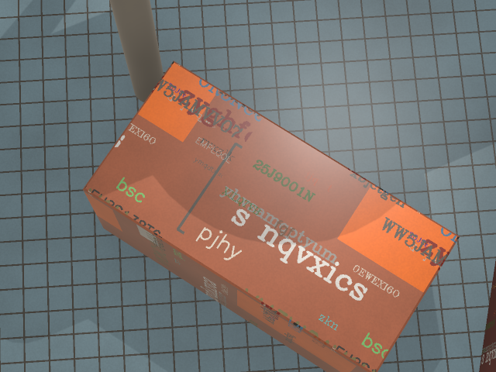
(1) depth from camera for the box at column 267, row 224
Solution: 431 mm
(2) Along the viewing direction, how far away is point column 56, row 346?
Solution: 490 mm
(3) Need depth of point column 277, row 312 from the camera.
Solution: 423 mm
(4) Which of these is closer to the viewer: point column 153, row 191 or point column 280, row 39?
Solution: Point column 153, row 191
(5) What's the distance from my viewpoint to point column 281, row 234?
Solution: 430 mm
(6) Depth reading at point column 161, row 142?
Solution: 439 mm
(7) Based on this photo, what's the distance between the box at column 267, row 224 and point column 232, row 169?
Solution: 26 mm
